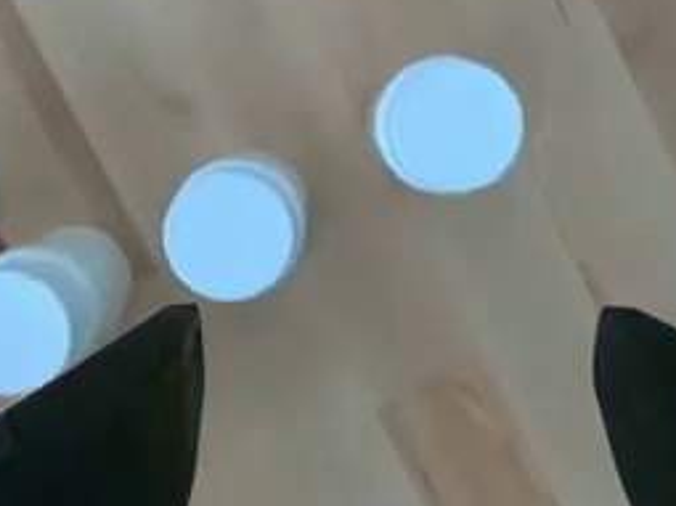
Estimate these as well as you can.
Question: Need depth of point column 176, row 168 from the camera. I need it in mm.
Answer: Point column 176, row 168 sits about 298 millimetres away.

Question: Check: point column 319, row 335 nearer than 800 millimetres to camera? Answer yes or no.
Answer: Yes

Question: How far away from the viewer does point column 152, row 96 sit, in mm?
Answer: Depth: 294 millimetres.

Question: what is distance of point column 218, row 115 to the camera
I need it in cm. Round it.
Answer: About 30 centimetres from the camera.

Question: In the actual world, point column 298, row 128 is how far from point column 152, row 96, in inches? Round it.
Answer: Around 2 inches, point to point.

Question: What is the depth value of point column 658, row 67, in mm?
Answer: The depth is 296 millimetres.

